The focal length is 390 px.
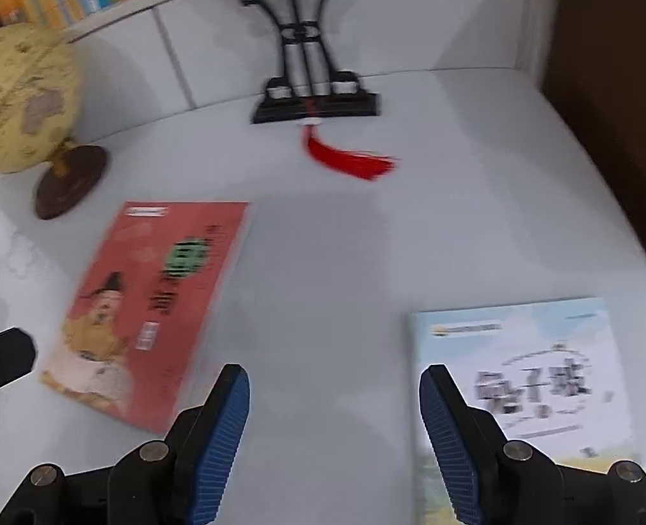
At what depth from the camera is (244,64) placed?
0.47m

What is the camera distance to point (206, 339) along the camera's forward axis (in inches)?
11.93

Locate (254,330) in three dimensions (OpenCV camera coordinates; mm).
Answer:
(-54, 53, 303)

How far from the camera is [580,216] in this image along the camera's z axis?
318 millimetres

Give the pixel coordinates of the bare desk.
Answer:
[339,237]

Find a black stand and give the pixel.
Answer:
(301,31)

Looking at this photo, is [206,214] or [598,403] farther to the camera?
[206,214]

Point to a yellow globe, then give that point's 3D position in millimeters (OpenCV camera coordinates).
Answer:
[13,102], at (-324, -170, 291)

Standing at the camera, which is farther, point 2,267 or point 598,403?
point 2,267

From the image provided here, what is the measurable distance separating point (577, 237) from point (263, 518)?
0.34 m

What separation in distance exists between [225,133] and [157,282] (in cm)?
22.1

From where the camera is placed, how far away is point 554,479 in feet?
0.20

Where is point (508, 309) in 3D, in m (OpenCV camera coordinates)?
(0.141, 0.035, 0.275)

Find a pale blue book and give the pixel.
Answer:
(525, 435)

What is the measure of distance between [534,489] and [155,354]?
0.30 metres

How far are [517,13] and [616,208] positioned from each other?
29.8 cm

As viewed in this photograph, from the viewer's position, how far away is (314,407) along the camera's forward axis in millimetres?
261

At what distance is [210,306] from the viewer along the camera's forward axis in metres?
0.32

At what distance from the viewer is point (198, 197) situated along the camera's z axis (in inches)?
15.89

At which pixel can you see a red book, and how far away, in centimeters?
[147, 307], 32.7 centimeters

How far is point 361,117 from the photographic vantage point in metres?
0.44

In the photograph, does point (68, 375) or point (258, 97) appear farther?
point (258, 97)
